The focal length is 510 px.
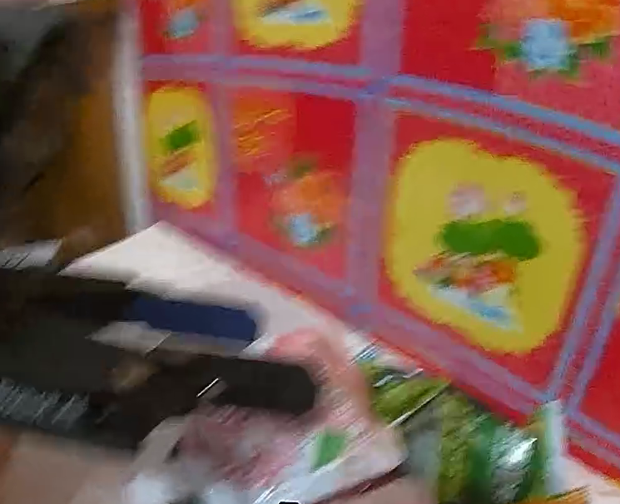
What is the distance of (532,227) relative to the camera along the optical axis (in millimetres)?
234

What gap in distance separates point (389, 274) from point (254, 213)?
0.130 meters

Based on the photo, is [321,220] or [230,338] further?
[321,220]

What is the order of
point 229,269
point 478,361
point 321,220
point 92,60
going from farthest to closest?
point 92,60, point 229,269, point 321,220, point 478,361

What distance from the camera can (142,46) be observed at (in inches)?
17.40

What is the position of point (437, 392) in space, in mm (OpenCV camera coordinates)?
(57, 62, 216)

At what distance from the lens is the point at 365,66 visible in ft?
0.910

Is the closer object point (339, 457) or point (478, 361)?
point (339, 457)

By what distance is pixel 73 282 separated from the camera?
189mm

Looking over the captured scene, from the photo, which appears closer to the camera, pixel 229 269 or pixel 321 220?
pixel 321 220

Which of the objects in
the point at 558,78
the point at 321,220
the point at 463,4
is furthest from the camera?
the point at 321,220

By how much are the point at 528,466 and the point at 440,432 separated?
0.141 ft

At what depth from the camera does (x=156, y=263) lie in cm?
41.2

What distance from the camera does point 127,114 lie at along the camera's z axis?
502 millimetres

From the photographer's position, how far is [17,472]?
8.49 inches

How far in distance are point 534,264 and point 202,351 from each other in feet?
0.567

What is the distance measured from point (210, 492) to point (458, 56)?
225 millimetres

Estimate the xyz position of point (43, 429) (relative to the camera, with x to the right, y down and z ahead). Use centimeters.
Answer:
(-6.2, 3.6, 10.1)

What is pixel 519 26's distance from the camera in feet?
0.677

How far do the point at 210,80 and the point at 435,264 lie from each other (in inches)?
9.05

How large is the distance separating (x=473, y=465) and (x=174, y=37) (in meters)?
0.392

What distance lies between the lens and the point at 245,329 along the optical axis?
8.69 inches

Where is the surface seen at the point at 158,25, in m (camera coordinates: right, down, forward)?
(-0.135, -0.207, 0.412)
